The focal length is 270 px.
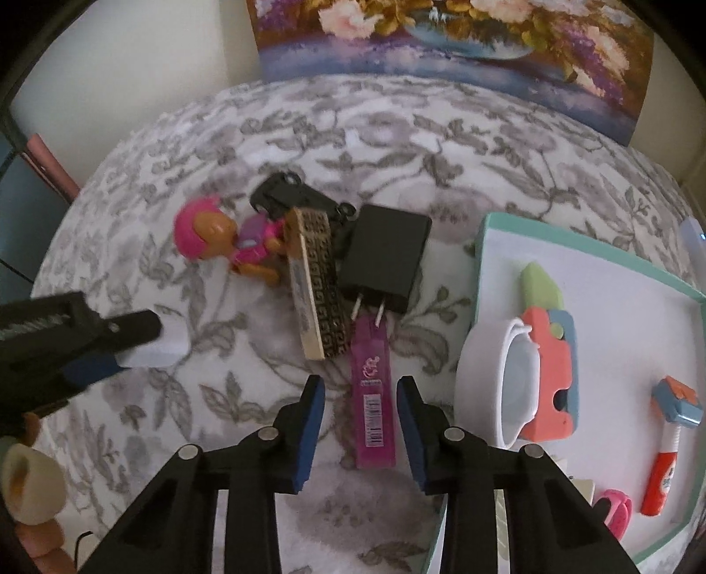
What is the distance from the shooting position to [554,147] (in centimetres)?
18.9

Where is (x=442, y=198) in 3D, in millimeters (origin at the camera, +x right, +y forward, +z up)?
(60, 174, 79)

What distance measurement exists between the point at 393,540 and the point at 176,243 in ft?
0.666

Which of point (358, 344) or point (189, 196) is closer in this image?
point (358, 344)

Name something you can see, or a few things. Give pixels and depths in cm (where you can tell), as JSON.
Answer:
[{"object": "black toy car", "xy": [287, 194], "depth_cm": 15.3}, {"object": "black charger", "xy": [385, 261], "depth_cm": 13.2}, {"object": "teal-rimmed white tray", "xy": [480, 247], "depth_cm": 13.2}, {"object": "pink clip", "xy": [616, 511]}, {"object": "patterned gold-and-black bar", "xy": [314, 283], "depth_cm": 13.0}, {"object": "orange correction bottle", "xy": [661, 468]}]

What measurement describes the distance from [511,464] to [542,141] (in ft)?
0.974

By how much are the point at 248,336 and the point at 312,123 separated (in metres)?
0.220

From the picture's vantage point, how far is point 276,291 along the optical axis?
0.164m

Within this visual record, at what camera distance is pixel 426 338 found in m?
0.143

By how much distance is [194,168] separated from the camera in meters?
0.232

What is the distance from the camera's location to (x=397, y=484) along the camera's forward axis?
0.119 m

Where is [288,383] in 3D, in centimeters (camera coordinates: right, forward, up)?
(-3.8, 14.4, -4.0)

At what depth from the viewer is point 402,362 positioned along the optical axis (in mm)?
141

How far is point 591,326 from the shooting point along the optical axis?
12.7 centimetres

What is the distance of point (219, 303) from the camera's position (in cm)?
16.7

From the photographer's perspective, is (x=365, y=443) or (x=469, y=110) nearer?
(x=365, y=443)

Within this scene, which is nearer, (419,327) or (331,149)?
(419,327)

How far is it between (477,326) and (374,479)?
92 mm
